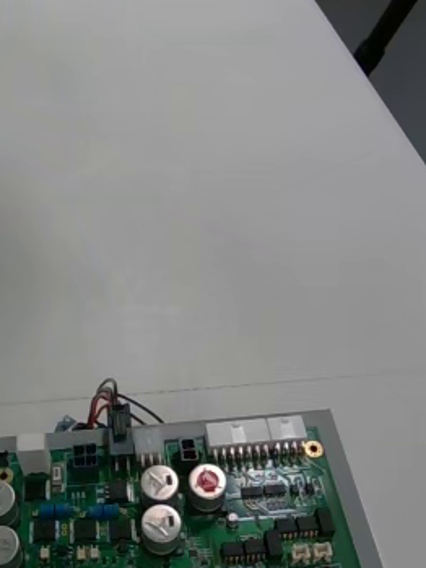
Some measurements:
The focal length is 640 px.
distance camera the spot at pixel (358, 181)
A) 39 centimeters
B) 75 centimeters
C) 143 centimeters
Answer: B
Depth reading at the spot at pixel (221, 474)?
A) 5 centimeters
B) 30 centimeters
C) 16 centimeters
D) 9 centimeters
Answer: B
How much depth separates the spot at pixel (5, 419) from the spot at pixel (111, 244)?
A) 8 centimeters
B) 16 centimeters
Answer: B
